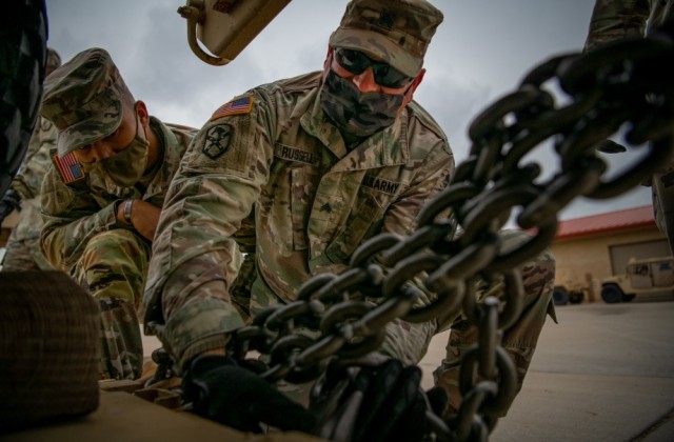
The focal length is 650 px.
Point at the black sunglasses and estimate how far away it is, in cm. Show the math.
Location: (377, 67)
Edge pixels: (335, 53), (409, 82)
Apparent size = sqrt((409 - 335)^2 + (82 - 53)^2) = 79 px
Actual size: about 14.7 cm
Distance = focal length * actual size / apparent size = 650 * 14.7 / 79 = 120.9 cm
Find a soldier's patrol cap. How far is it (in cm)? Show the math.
Location: (84, 99)
Edge pixels: (62, 156), (101, 49)
Apparent size = sqrt((101 - 62)^2 + (156 - 49)^2) = 114 px
Actual size: about 26.4 cm
Distance = focal length * actual size / apparent size = 650 * 26.4 / 114 = 150.5 cm
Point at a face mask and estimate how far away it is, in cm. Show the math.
Location: (357, 106)
Edge pixels: (321, 95), (395, 119)
Apparent size = sqrt((395 - 321)^2 + (119 - 95)^2) = 78 px
Actual size: about 14.7 cm
Distance = focal length * actual size / apparent size = 650 * 14.7 / 78 = 122.5 cm
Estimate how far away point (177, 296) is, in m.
0.877
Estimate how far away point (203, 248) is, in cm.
93.9
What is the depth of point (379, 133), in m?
1.312
